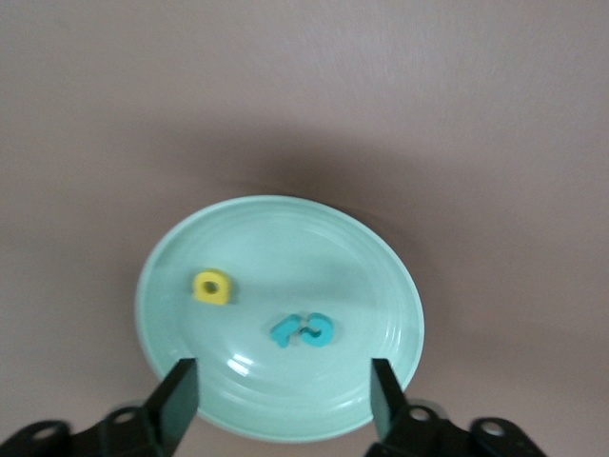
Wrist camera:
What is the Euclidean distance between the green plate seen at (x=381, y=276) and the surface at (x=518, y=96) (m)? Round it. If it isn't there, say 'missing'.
0.14 meters
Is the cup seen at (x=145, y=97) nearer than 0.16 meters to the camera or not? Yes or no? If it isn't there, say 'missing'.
missing
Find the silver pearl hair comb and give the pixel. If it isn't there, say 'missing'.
missing
